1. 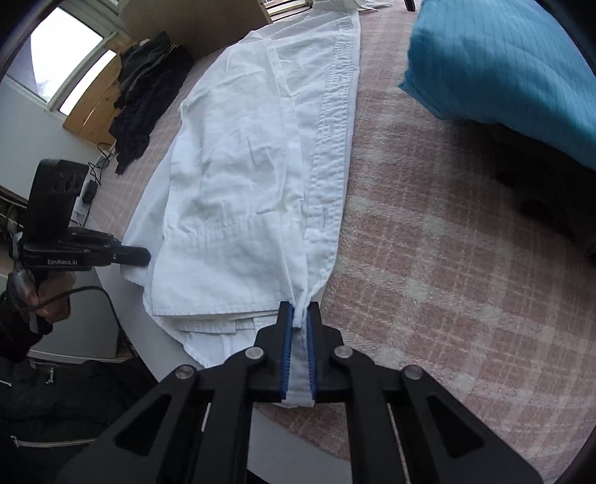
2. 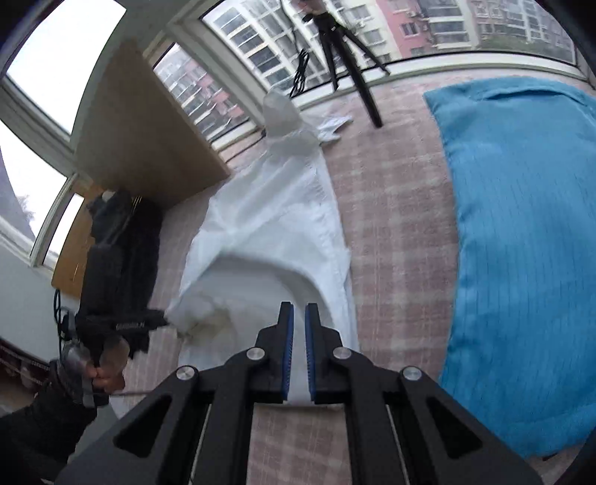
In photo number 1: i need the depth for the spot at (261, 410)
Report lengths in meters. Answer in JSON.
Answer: {"answer_m": 0.114}
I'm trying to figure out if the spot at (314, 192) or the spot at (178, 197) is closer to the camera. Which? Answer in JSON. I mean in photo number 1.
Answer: {"answer": "spot at (314, 192)"}
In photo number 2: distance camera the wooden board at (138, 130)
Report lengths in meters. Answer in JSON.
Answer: {"answer_m": 0.348}
